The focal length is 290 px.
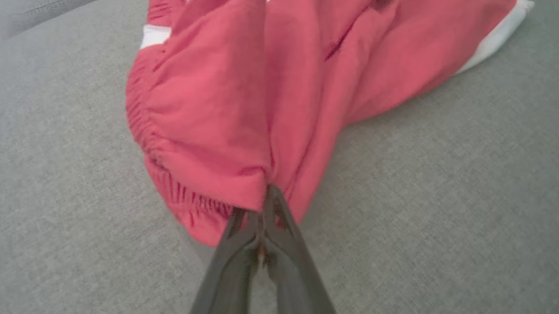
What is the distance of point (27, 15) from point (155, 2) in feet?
1.392

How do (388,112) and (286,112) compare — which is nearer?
(286,112)

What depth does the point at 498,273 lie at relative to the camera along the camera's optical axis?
0.135 meters

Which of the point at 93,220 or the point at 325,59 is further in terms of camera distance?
the point at 325,59

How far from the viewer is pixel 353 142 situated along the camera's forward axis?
0.164 metres

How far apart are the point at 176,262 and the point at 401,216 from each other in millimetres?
110

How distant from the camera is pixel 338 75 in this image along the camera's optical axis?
15.1 centimetres

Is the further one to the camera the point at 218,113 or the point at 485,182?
the point at 485,182

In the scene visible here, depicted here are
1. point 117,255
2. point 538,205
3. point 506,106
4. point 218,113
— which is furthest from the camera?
point 506,106

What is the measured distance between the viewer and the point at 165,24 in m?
0.143

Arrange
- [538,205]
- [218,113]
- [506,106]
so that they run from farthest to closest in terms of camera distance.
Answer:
[506,106] > [538,205] > [218,113]

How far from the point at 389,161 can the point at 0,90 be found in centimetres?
28.7

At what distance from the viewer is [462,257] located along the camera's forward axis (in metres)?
0.137

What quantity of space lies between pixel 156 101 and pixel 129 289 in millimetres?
84

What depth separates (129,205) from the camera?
142 millimetres

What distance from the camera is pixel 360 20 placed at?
175 millimetres

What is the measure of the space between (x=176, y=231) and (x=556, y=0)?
355 mm

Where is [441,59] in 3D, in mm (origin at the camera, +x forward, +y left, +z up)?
(172, -93, 56)

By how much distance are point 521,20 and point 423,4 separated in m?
0.077

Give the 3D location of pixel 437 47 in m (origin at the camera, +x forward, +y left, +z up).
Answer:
(0.175, -0.093, 0.065)

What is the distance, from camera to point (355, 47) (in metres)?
0.162

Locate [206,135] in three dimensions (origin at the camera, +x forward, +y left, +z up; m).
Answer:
(0.096, 0.025, 0.007)

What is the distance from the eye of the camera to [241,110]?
0.100 m
